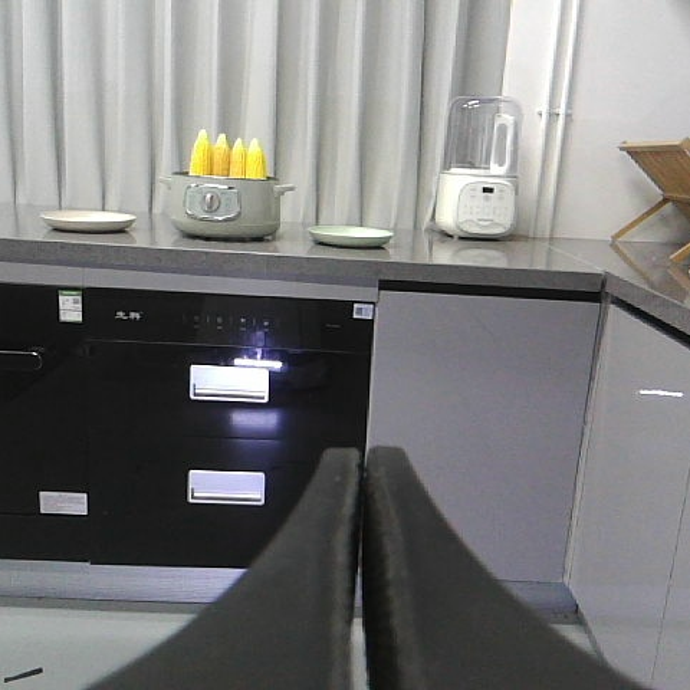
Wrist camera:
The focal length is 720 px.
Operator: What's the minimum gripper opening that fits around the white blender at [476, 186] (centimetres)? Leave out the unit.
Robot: 20.6
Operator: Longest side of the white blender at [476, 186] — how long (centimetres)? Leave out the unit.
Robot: 35.7
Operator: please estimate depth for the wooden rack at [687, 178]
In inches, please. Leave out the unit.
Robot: 67.6
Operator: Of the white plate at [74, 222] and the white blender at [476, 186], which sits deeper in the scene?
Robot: white blender
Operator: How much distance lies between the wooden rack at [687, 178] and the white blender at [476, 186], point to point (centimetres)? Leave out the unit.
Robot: 49.2
